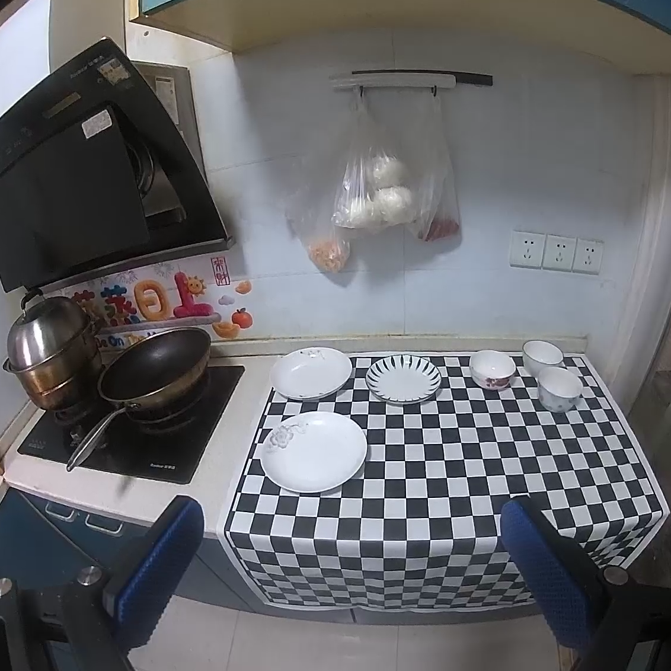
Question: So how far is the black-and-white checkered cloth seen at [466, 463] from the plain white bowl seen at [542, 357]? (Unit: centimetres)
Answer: I get 38.5 cm.

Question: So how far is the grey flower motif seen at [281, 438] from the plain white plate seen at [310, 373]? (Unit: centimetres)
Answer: I get 24.7 cm.

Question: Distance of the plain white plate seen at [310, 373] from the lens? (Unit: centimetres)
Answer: That's 96.1 cm.

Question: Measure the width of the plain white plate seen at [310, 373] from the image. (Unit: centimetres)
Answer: roughly 21.2 cm

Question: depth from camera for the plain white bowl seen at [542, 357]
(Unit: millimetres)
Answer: About 838 mm from the camera.

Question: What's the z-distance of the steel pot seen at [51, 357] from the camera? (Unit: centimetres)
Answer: 74.3 cm or so.

